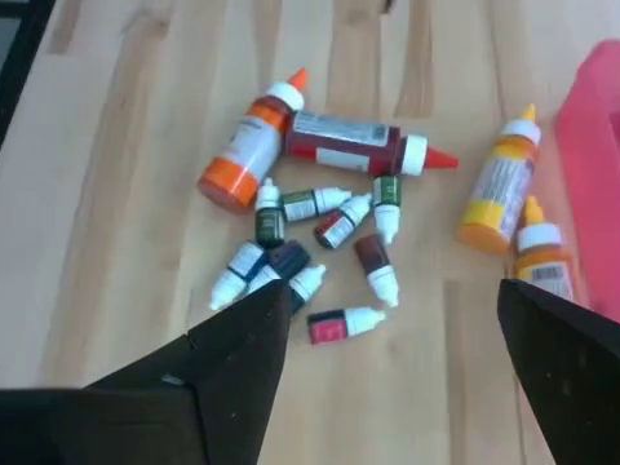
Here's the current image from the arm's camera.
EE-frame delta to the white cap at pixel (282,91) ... 0.07 m to the left; 0.04 m up; 0.22 m forward
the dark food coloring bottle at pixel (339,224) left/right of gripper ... left
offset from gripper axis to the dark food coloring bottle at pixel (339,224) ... 0.03 m to the left; 0.04 m down
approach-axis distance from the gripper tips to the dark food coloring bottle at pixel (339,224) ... 0.17 m
